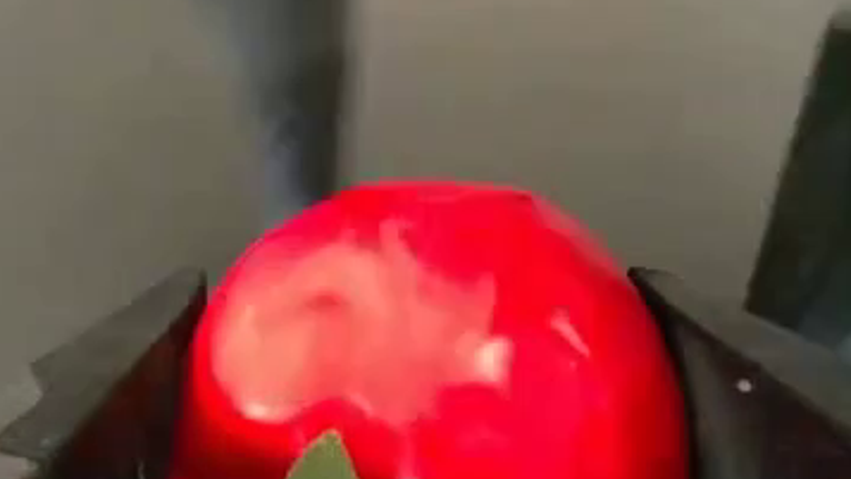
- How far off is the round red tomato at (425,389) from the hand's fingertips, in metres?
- 0.036 m
